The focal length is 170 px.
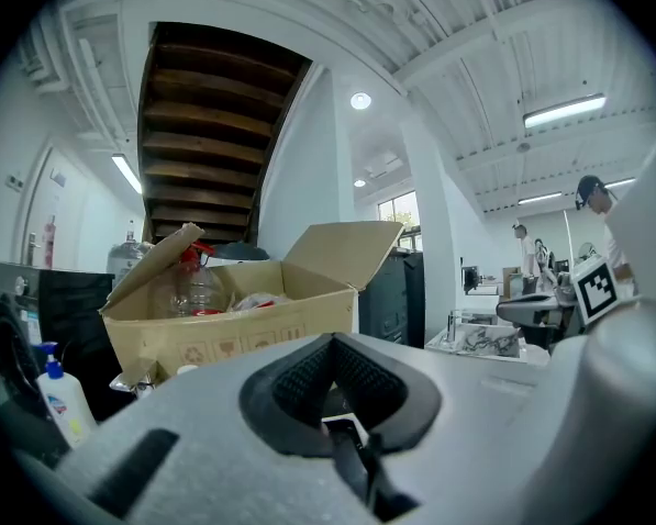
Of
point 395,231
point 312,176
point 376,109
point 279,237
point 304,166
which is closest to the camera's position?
point 395,231

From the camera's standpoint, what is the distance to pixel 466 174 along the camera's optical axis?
219.5cm

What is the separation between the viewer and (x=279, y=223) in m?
1.40

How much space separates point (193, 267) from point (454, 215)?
5.351ft

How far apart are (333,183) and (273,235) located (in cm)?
97.3

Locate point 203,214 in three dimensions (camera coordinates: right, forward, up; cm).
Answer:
(-139.4, 156.3, 52.6)

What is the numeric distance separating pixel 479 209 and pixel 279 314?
5.76m

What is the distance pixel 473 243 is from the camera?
4.05 metres

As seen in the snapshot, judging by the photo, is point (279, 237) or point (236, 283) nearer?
point (236, 283)

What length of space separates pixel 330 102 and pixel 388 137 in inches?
145.18

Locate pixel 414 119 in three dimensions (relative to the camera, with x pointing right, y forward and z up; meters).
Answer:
(0.808, 1.125, 1.317)

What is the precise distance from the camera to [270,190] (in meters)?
1.73

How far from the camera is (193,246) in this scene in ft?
1.63

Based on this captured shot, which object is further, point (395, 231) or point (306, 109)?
point (306, 109)

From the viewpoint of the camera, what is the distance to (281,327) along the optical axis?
28.8cm

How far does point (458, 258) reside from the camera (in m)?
1.06

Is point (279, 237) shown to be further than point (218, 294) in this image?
Yes

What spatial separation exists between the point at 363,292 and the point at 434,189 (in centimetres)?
97.1

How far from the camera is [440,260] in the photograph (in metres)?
1.09

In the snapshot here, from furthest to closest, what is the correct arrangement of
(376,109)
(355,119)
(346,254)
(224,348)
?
1. (355,119)
2. (376,109)
3. (346,254)
4. (224,348)

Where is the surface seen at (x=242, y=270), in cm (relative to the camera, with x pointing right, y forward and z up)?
(-40.5, 73.5, -4.1)

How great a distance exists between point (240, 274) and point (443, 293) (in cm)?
130.5

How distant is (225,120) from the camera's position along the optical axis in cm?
95.2
